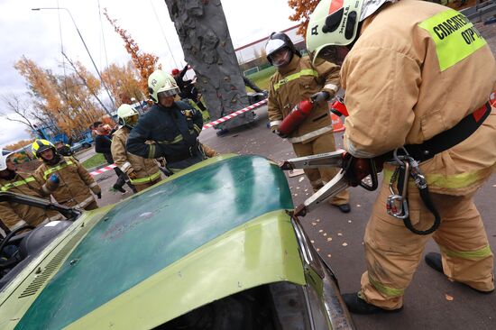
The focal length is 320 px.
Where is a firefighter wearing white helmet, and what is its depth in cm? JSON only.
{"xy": [296, 92], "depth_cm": 283.2}
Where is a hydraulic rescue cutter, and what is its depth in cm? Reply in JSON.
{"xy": [340, 180], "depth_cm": 171.9}
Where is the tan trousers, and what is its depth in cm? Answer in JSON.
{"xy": [321, 172], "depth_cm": 300.3}
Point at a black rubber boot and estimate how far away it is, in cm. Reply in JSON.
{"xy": [363, 305], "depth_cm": 190.9}
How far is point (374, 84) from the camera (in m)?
1.327
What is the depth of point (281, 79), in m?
2.888
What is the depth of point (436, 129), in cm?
138.0
